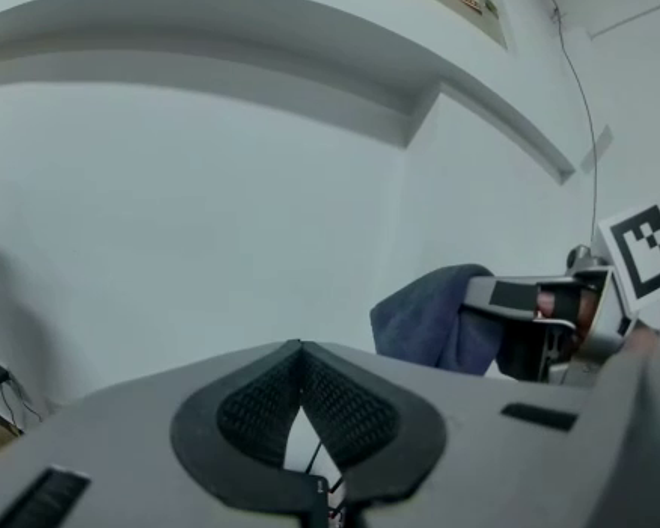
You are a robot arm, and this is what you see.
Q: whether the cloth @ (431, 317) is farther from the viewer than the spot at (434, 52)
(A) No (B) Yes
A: (A)
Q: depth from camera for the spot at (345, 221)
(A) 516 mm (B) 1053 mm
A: (A)
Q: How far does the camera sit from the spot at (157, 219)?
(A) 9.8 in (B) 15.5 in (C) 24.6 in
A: (B)
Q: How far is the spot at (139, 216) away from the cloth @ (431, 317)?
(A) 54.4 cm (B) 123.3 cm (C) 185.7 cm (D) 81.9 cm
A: (A)
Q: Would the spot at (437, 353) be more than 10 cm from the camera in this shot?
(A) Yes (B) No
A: (A)
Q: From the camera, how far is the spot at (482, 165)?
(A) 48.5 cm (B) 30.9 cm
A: (A)
